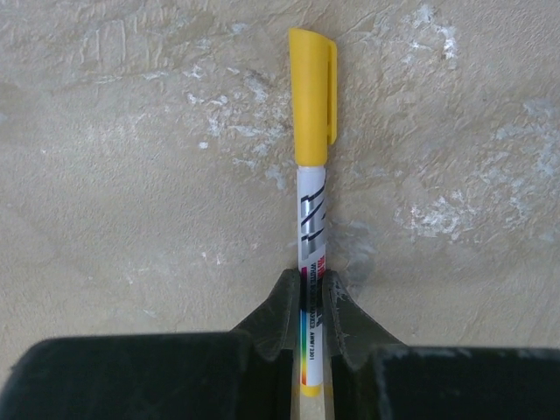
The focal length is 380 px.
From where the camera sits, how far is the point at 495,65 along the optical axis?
117 millimetres

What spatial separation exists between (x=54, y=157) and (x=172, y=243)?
0.053 meters

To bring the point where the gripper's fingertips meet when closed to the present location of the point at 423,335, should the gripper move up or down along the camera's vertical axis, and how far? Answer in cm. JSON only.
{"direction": "down", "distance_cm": 2.5}

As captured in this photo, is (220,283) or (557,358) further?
(220,283)

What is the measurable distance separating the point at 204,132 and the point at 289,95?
33mm

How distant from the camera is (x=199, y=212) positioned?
148 mm

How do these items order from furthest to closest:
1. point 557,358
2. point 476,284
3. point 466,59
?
point 476,284
point 466,59
point 557,358

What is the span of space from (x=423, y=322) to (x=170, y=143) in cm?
12.2

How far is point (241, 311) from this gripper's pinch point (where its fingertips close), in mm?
36

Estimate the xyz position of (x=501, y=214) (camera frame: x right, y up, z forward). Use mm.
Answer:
(82, -2, 132)

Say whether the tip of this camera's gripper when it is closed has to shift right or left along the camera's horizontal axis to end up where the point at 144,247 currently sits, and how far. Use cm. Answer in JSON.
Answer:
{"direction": "left", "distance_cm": 6.7}

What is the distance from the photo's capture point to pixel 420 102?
12.4 cm

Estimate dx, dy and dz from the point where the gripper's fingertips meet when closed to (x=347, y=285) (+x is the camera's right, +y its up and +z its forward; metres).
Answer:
(0.014, -0.002, 0.003)

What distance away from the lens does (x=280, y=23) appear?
12.2cm

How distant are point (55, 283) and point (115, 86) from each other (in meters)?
0.089

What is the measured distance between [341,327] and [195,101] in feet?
0.300

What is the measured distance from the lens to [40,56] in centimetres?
13.7

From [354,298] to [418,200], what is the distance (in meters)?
0.048

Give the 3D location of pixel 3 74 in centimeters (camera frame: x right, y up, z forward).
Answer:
(-9.5, 4.7, 14.1)

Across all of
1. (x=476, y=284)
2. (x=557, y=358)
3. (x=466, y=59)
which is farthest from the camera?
(x=476, y=284)

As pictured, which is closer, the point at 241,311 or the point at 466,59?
the point at 466,59

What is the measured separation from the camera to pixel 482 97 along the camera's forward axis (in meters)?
0.120

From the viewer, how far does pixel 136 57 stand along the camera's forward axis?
132mm

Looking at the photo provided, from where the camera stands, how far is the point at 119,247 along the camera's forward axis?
158mm

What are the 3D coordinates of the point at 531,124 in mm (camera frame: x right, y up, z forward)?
(85, 29, 121)

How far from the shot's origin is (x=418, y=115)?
0.125 m

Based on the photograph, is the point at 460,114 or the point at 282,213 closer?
the point at 460,114
